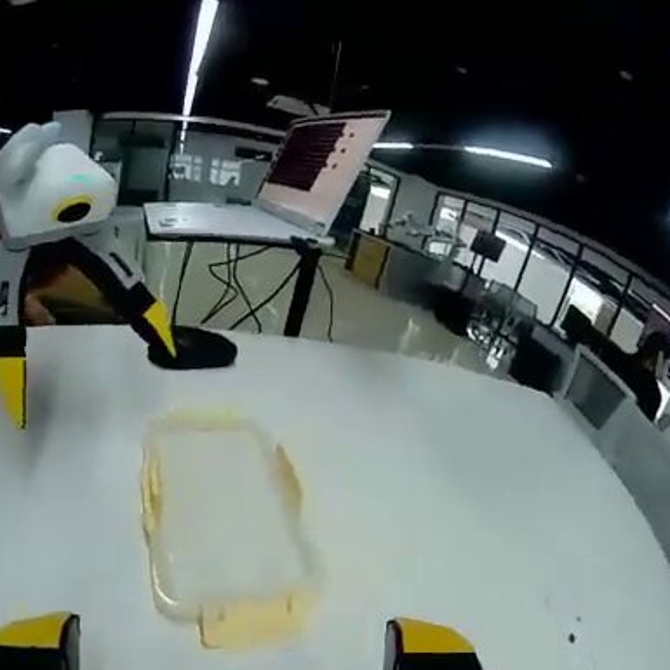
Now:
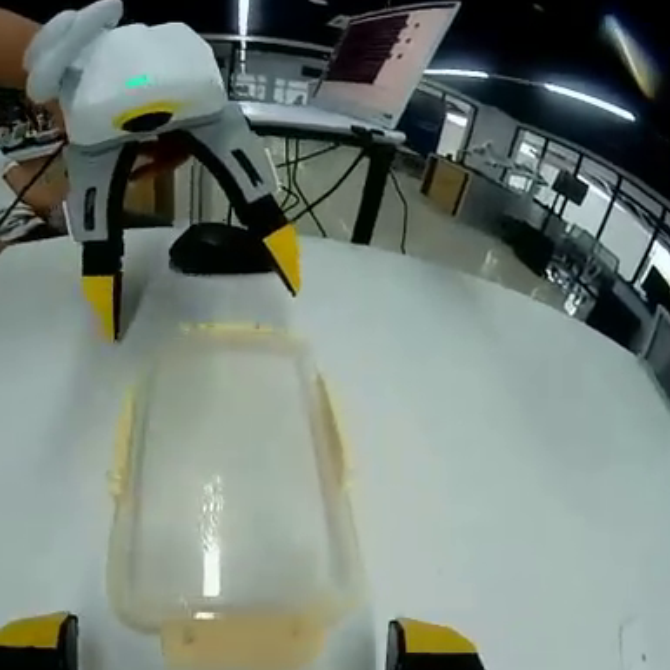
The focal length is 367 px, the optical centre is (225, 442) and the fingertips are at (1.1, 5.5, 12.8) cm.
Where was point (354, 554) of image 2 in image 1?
[316, 558]
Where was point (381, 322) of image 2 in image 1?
[318, 401]
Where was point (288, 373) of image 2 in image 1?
[253, 443]
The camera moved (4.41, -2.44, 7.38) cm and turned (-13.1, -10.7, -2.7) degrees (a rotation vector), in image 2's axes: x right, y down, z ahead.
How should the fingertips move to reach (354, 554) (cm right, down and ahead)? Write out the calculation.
Match in image 1: (316, 558)
Lens distortion: large, but it mostly cancels out here
With the camera's turn undone = (316, 558) rotated by (13.1, 10.7, 2.7) degrees = (383, 481)
Shift in y = 481 - 554 = -73 px
Pixels from centre = 481 - 442 = 39 px
Depth = (focal length * move down - pixels from centre * move ahead) / shift = (367 * (-2.44) - 39 * 7.38) / (-73) = (-895.48 - 287.82) / (-73) = -1183.3 / (-73) = 16.2 cm
Right of the camera ~ 6.2 cm
Down from the camera ~ 5.3 cm
Offset = (right, down, depth) - fingertips = (6.2, 5.3, 16.2) - (1.1, 5.5, 12.8) = (5.1, -0.2, 3.4) cm
Between the fingers? no
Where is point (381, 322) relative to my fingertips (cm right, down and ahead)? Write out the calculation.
Match in image 1: (318, 401)
Lens distortion: too large to triangulate
Depth by eye ~ 27.5 cm
Right of the camera ~ 13.1 cm
Down from the camera ~ -10.0 cm
Offset = (right, down, depth) - fingertips = (13.1, -10.0, 27.5) - (1.1, 5.5, 12.8) = (12.0, -15.5, 14.7) cm
Between the fingers? no
